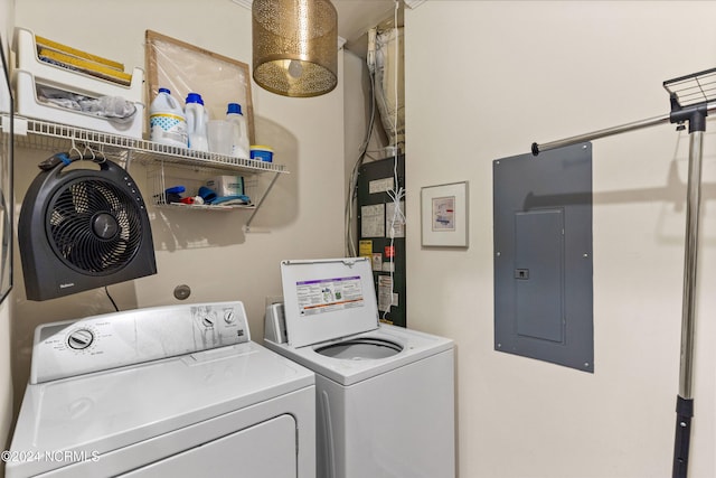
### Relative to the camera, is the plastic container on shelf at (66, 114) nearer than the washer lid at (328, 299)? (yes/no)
Yes

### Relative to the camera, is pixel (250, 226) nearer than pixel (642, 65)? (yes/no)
No

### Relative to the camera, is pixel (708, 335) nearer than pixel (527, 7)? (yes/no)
Yes

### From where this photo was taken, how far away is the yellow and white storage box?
Around 1.31 m.

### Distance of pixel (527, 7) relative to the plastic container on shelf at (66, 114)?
Straight line: 1.70 m.

